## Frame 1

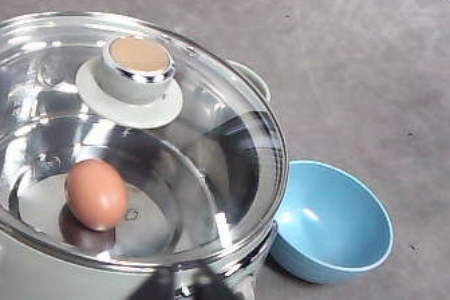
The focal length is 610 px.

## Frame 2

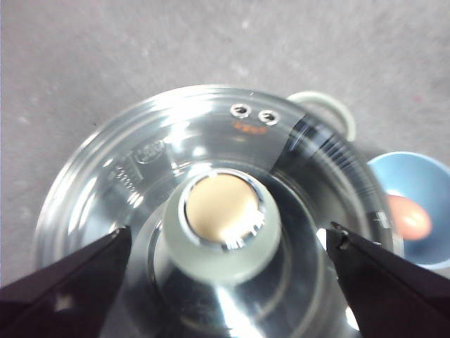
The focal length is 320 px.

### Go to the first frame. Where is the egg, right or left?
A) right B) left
B)

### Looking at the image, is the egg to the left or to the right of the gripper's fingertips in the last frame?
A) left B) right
B)

